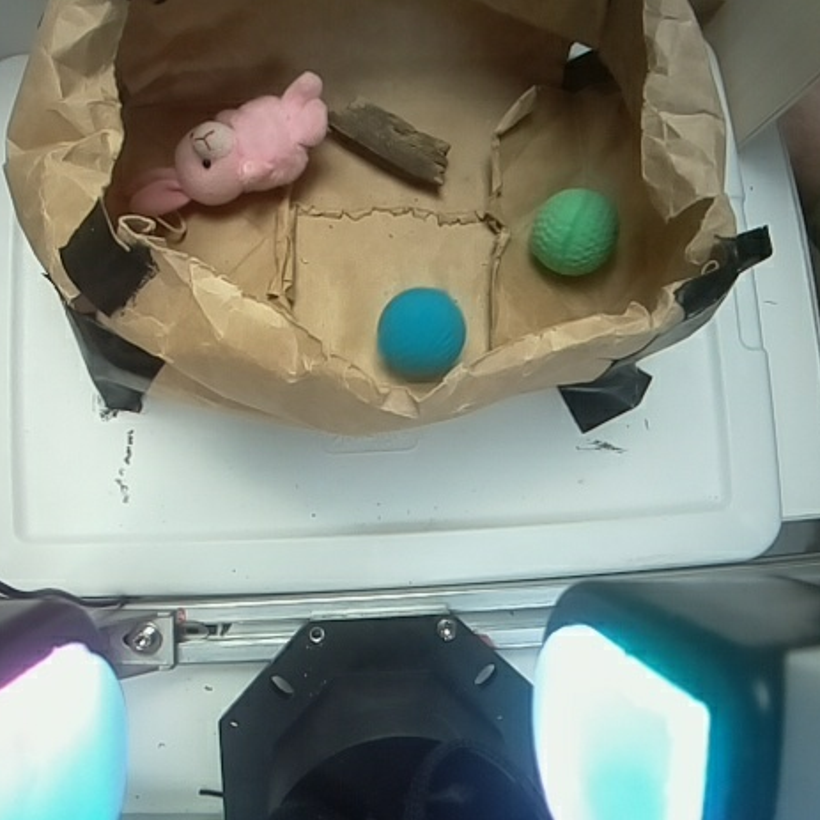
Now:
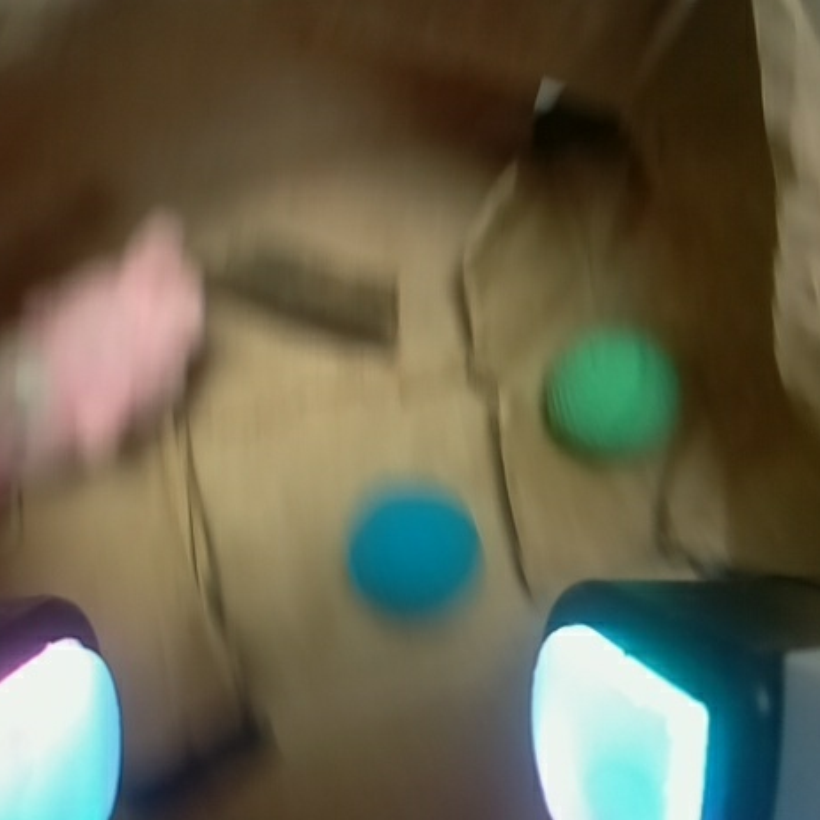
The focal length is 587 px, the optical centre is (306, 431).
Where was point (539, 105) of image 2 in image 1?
[568, 60]
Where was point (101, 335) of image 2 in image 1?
[264, 130]
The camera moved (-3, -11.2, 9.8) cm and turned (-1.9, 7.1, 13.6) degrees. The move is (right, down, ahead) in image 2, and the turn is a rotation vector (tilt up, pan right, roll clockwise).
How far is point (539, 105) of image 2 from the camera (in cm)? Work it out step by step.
Match in image 1: (568, 60)
Lens distortion: too large to triangulate
Depth by eye ≈ 19.3 cm
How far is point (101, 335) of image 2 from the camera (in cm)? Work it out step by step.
Match in image 1: (264, 130)
Lens distortion: small
With the camera's turn undone = (264, 130) rotated by (1.9, -7.1, -13.6) degrees = (113, 125)
Parallax in y = 125 - 335 = -210 px
Pixels from centre = 125 - 431 = -306 px
Depth = (focal length · move down - pixels from centre · move ahead) / parallax = (587 · (-11.2) - (-306) · 9.8) / (-210) = (-6574.4 - (-2998.8)) / (-210) = -3575.6 / (-210) = 17.0 cm
